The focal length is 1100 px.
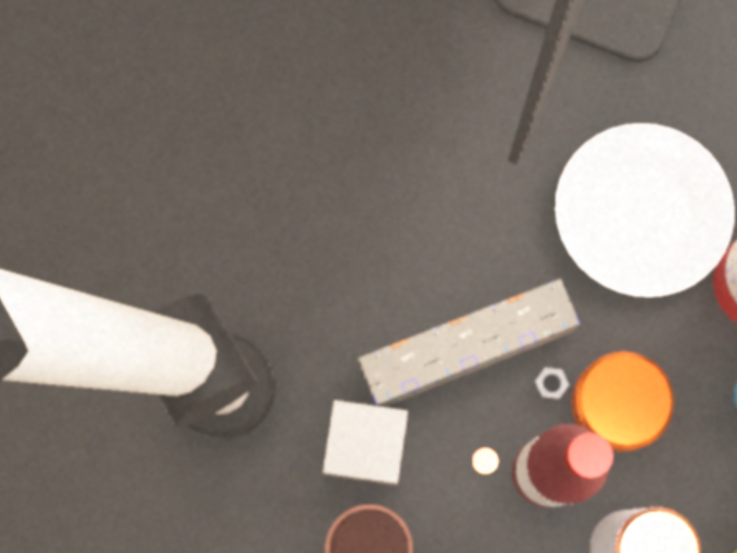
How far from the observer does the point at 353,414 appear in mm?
936

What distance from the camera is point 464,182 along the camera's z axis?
102.1 cm

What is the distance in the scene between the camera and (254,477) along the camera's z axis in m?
0.965

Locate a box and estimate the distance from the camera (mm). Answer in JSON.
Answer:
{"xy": [469, 343], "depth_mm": 945}

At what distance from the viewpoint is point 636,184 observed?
101.3 cm

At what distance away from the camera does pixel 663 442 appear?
0.962 metres

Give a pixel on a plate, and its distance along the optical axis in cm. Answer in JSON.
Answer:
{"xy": [645, 209], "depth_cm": 100.7}
